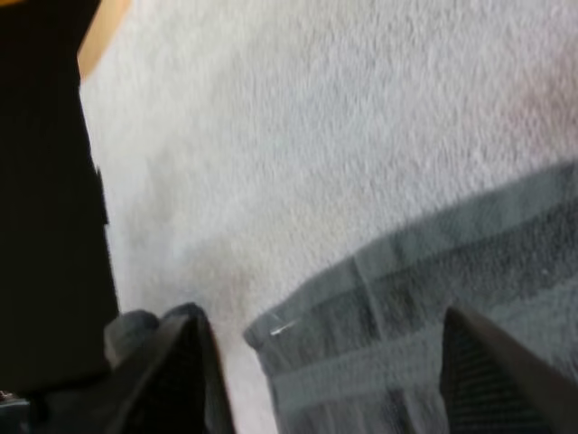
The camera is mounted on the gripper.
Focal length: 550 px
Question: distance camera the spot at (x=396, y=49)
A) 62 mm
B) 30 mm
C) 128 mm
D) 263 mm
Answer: D)

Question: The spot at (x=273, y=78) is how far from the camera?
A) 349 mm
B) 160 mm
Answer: A)

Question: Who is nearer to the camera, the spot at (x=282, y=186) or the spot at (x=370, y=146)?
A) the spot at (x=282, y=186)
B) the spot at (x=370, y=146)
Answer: B)

